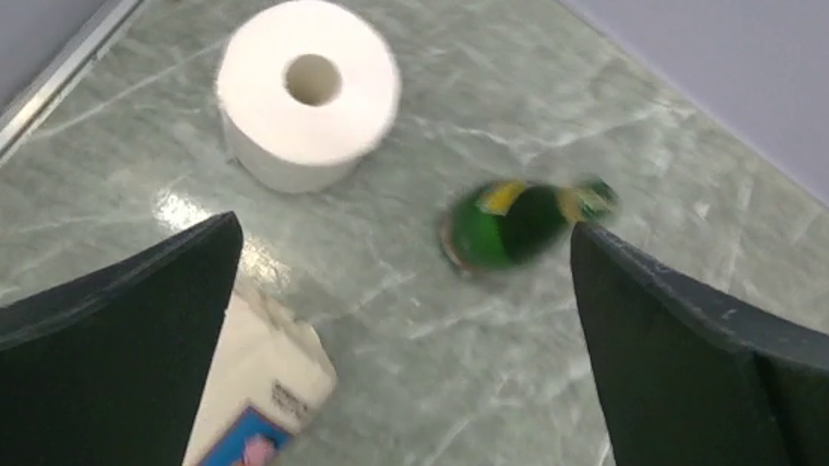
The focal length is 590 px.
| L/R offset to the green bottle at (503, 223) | Right: 54mm. |
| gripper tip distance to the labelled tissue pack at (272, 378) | 217mm. |
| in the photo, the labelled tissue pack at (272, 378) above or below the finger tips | Below. |
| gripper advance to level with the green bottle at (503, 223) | 129mm. |
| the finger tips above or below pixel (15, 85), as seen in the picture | Below. |
